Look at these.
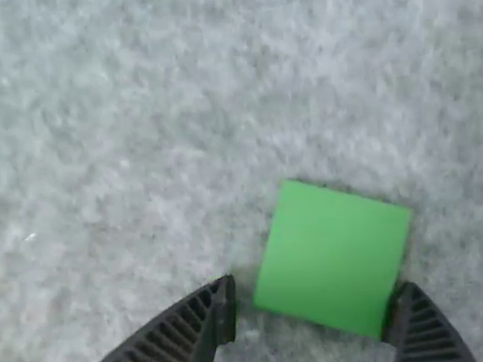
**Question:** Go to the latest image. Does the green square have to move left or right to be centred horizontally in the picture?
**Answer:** left

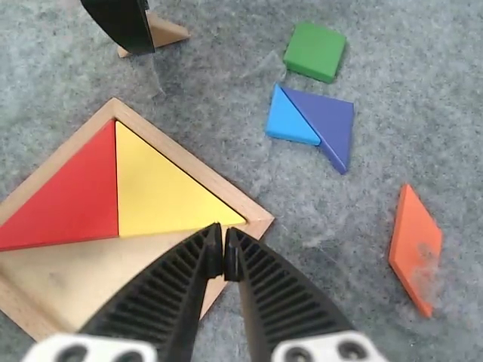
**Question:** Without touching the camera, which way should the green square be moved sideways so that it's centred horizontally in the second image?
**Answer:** left

